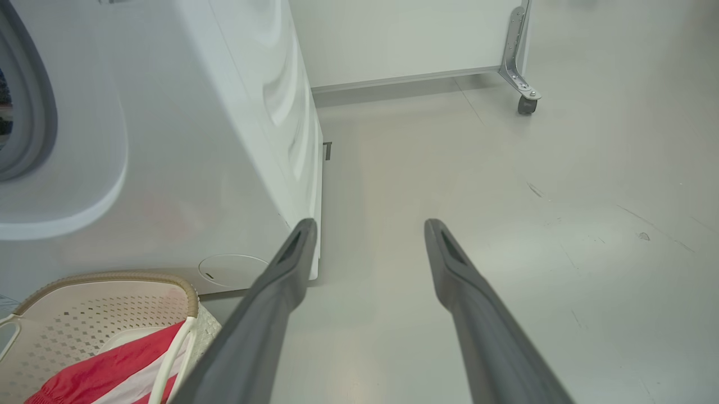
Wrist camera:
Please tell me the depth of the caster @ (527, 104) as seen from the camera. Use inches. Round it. Approximately 28 in.
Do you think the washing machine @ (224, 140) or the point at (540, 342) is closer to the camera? The washing machine @ (224, 140) sits closer.
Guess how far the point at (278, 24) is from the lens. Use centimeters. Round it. Maybe 41 cm.
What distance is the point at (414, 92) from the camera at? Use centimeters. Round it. Approximately 88 cm.
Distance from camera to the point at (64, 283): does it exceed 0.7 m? no
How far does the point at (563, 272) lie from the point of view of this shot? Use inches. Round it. Maybe 17 in.
